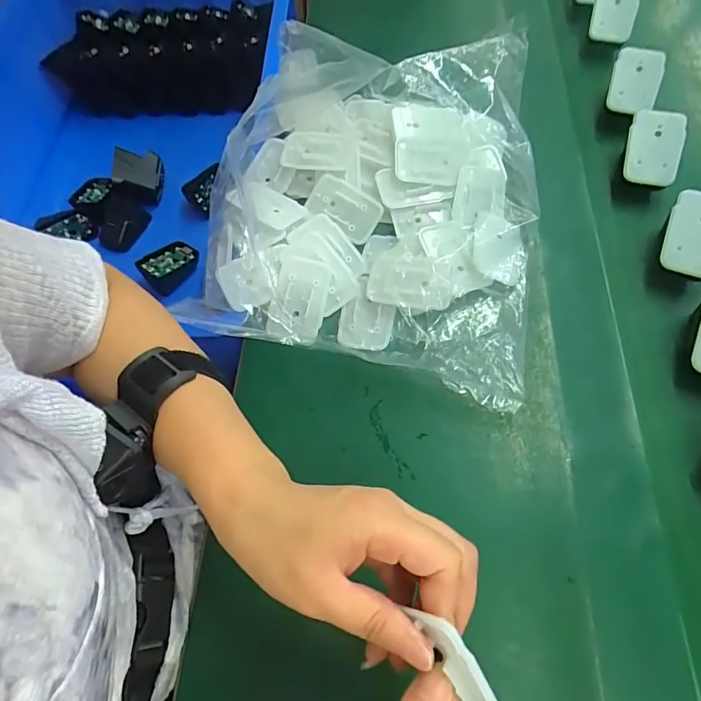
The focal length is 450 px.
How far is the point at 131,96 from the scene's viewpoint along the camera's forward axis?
2.187ft

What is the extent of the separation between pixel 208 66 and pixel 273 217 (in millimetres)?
403

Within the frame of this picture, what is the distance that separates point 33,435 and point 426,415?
234 millimetres

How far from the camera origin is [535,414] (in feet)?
1.04

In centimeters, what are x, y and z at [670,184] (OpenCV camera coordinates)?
(26.8, -13.9, 37.4)

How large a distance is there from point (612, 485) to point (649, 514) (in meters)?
0.03

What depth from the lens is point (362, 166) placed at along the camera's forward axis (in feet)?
1.32

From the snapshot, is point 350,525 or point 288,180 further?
point 288,180

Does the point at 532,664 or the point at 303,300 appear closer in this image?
the point at 532,664

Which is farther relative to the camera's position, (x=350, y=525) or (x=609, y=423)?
(x=609, y=423)

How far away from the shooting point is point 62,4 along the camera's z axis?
2.013 feet

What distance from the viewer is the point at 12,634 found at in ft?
0.49

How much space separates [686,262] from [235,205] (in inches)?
14.38

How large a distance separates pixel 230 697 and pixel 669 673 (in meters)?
0.27

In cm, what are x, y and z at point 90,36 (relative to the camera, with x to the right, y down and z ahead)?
(-36.0, -43.5, 61.9)

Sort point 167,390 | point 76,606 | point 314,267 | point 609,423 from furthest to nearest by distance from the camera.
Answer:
point 314,267
point 609,423
point 167,390
point 76,606

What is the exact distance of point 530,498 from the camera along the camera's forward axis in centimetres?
29.8

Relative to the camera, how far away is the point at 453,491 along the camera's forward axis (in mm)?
309

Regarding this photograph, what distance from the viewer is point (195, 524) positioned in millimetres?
324

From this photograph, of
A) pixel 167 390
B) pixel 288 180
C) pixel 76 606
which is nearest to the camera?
pixel 76 606

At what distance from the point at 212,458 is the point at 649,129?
42.9cm

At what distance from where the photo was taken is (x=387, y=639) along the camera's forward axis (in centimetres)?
19.5

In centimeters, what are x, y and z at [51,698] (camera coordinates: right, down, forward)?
(-10.7, 12.4, 16.0)
